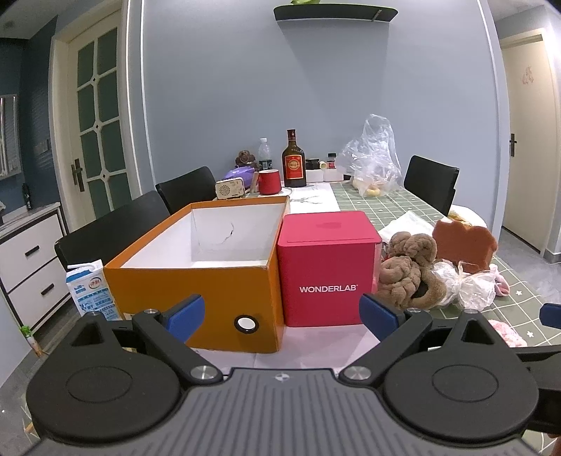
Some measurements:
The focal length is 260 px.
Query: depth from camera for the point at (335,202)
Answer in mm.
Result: 851 millimetres
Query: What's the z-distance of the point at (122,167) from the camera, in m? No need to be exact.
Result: 1.43 metres
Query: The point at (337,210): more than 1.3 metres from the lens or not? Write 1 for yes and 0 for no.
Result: 0
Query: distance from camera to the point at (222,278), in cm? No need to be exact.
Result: 25 centimetres
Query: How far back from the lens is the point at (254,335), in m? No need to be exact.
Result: 0.27 metres
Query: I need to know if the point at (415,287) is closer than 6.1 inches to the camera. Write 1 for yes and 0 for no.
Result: 0
